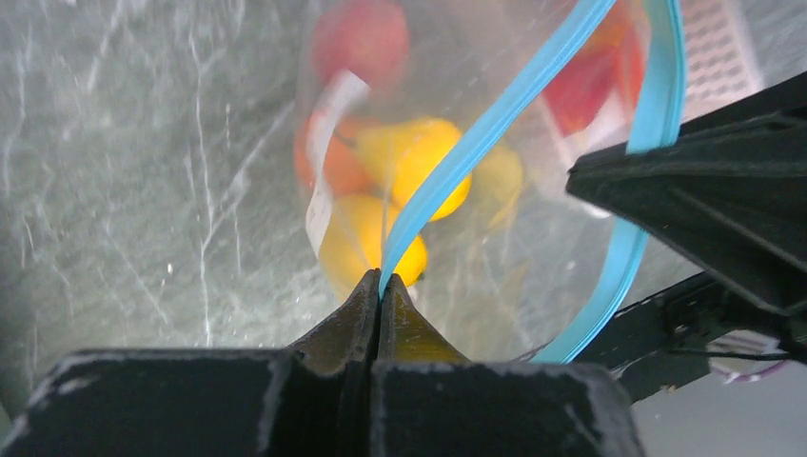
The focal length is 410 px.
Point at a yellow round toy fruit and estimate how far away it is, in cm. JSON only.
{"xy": [402, 149], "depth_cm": 35.7}
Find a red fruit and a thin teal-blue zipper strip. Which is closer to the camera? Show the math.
Red fruit: at (360, 45), depth ≈ 36.5 cm
Thin teal-blue zipper strip: at (657, 119), depth ≈ 13.0 cm
Comparison: 13.0 < 36.5
Answer: thin teal-blue zipper strip
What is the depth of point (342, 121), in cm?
36.1
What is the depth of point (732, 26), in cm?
43.8
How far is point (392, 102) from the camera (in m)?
0.376
